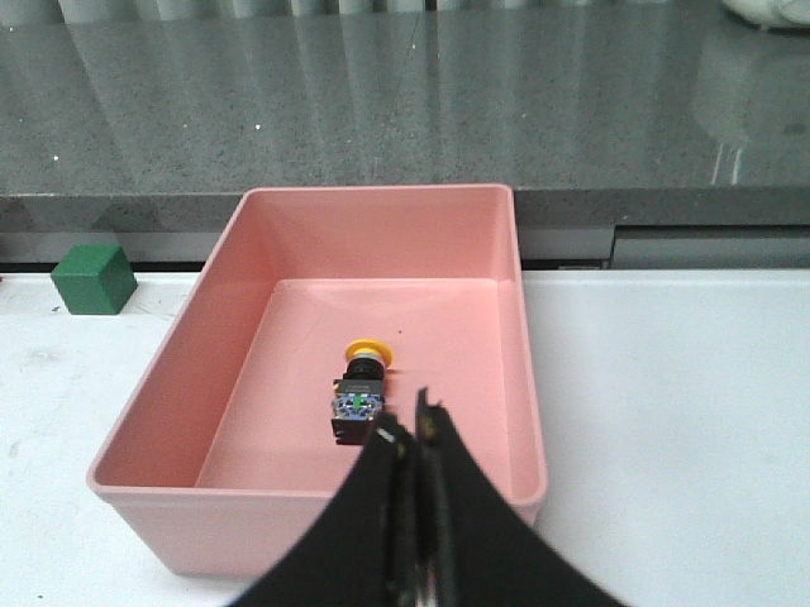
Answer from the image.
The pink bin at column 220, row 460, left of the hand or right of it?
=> Left, no doubt.
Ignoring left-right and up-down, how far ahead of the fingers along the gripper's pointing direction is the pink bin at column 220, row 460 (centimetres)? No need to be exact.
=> Roughly 28 centimetres.
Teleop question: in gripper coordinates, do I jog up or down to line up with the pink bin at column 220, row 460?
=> Go down.
